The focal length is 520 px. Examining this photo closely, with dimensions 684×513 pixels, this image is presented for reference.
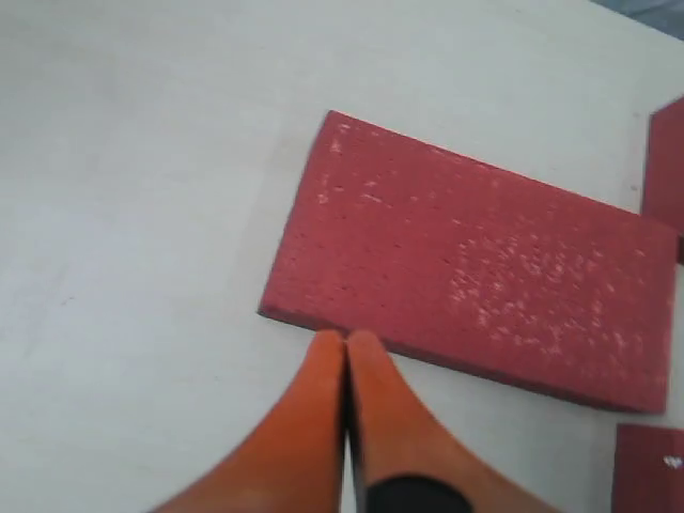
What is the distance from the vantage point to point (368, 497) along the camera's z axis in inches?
2.37

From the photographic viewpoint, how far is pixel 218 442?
0.290 meters

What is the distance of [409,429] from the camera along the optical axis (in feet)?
0.252

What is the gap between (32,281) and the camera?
11.39 inches

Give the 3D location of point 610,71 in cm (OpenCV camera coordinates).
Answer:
(22.0, -13.1, 43.1)

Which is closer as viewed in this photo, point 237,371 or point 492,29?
point 237,371

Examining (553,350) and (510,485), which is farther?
(553,350)

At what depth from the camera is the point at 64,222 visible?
301 millimetres

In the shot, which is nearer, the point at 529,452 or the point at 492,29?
the point at 529,452

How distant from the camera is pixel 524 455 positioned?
33.0cm

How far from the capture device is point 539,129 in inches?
15.72

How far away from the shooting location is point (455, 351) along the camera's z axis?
0.288 m

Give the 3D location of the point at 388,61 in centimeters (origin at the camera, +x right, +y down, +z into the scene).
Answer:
(3.5, -12.4, 38.2)

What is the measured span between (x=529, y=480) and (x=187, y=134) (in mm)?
302

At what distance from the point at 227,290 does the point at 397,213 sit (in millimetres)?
110

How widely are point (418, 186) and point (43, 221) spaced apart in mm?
214

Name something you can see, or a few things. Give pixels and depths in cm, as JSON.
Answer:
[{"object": "lone brick", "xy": [480, 278], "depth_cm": 30.3}]

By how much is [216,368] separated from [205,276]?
0.175ft
